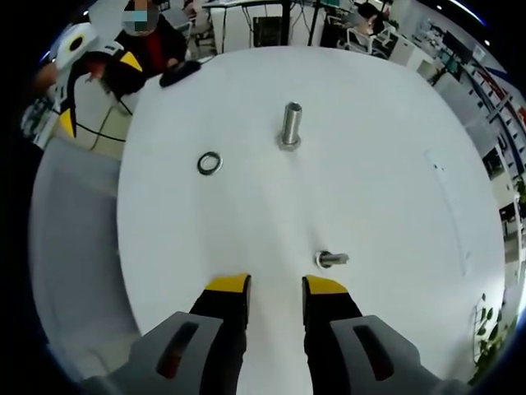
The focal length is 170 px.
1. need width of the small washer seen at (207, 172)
It's about 3.5 cm across.
